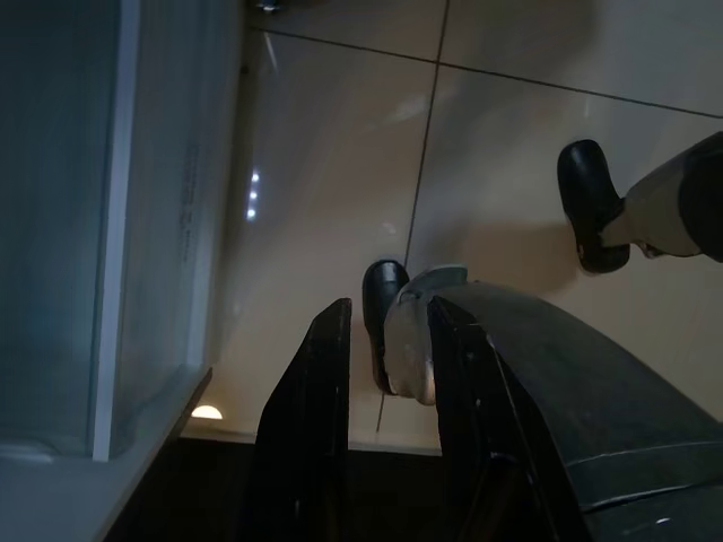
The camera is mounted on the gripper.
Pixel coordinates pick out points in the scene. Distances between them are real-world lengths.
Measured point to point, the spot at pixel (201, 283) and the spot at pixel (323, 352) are 49.4cm apart.
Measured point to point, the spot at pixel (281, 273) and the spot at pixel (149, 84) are 32.1cm apart.
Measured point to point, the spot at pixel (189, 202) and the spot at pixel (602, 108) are 56.0cm apart.
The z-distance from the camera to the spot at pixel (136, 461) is 35.1cm.
